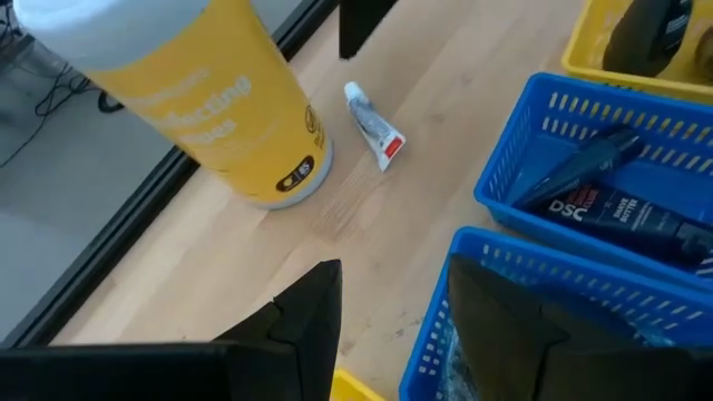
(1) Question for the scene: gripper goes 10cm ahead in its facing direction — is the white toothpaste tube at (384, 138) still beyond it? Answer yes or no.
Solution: Yes.
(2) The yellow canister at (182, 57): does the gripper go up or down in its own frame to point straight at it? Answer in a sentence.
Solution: In gripper coordinates, pointing straight at the yellow canister at (182, 57) requires the gripper to move up.
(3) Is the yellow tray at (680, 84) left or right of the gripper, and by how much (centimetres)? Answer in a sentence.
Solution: Taken left-right from the claw, the yellow tray at (680, 84) is located 19.7cm right.
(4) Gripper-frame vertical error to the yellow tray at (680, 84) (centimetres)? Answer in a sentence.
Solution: The up/down move of the end effector in its own frame that lines it up with the yellow tray at (680, 84) is 5.0cm up.
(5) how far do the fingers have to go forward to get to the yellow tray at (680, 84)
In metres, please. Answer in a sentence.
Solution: Measured along the approach axis, the fingertips are short of the yellow tray at (680, 84) by 0.148m.
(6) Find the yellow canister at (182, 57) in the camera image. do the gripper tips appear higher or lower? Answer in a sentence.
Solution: The gripper tips are lower in the camera image.
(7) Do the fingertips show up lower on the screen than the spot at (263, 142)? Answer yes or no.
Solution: Yes.
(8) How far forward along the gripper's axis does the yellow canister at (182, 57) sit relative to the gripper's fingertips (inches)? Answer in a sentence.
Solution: In the pointing direction, the distance still to close between the jaws and the yellow canister at (182, 57) is 4.2in.
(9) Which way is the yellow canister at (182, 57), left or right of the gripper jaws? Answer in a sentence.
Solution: The lateral correction needed for the yellow canister at (182, 57) is to the left.
